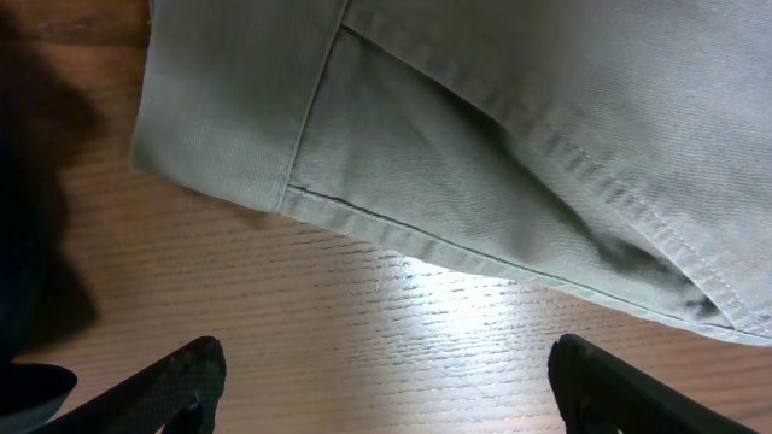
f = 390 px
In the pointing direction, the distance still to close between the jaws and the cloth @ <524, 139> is 36 millimeters.
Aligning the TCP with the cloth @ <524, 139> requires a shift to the right.
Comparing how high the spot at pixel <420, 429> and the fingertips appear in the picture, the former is lower.
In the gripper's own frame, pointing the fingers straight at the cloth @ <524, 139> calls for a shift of 38 millimeters to the right and 44 millimeters up.
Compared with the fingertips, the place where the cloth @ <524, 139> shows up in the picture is higher.
